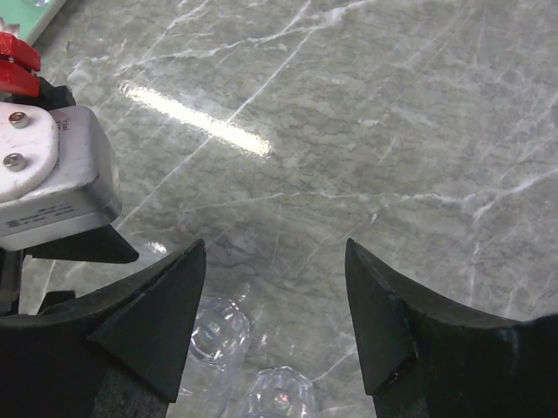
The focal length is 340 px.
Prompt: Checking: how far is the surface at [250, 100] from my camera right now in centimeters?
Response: 31.4 centimetres, roughly.

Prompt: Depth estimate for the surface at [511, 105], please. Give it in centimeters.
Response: I'd say 29.1 centimetres.

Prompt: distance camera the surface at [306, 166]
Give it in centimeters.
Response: I'd say 30.8 centimetres.

